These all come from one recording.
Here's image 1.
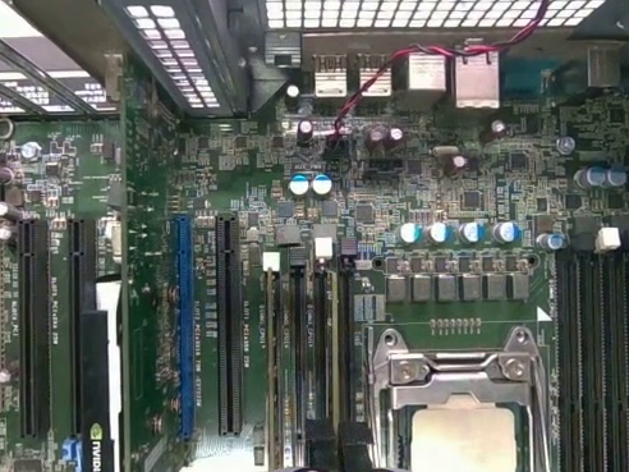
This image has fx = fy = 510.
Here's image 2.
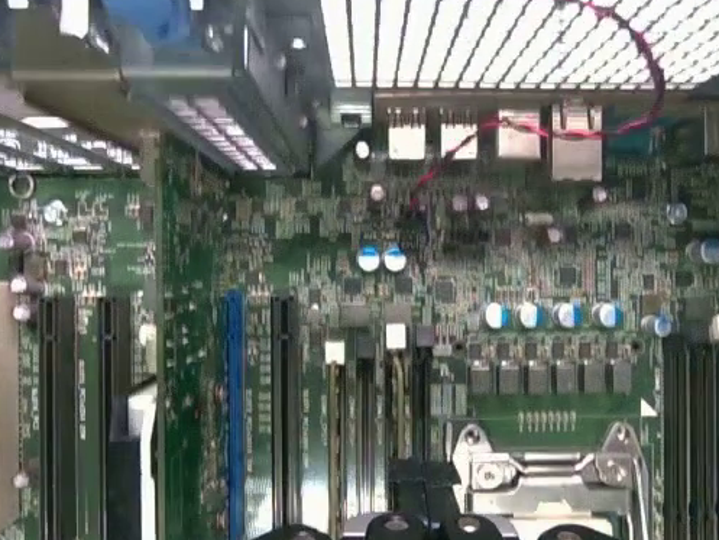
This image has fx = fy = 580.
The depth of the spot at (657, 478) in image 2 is 20.9 cm.
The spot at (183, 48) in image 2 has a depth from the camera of 10.1 cm.
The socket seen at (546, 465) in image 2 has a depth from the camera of 20.5 cm.
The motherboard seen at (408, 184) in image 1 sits 21.8 cm from the camera.
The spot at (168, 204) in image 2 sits 14.5 cm from the camera.
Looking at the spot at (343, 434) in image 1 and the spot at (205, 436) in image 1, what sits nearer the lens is the spot at (343, 434) in image 1.
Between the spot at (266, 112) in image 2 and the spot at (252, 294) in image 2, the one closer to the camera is the spot at (266, 112) in image 2.
